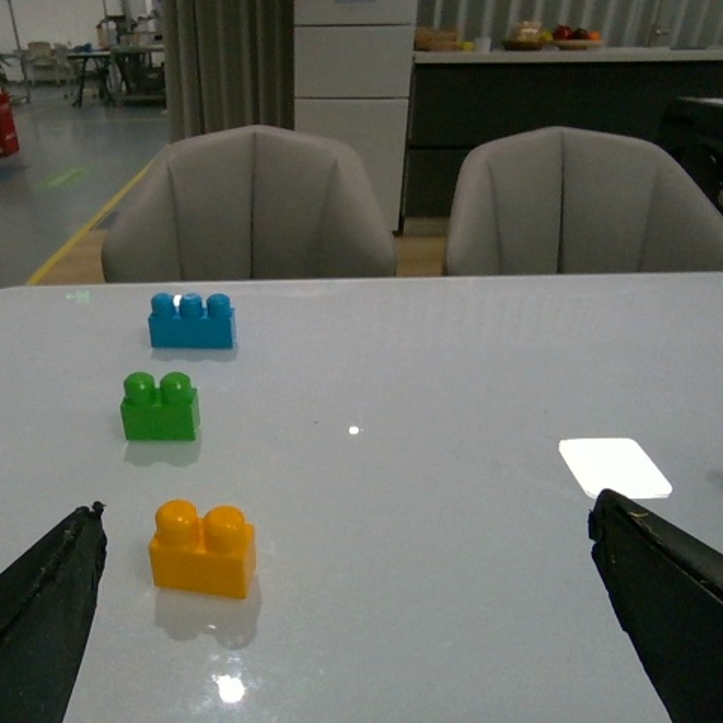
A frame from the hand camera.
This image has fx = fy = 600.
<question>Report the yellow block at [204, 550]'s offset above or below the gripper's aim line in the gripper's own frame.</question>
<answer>8.7 in down</answer>
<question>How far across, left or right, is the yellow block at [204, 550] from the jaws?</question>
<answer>2.2 in to the left</answer>
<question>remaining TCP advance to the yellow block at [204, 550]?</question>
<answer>7.7 in</answer>
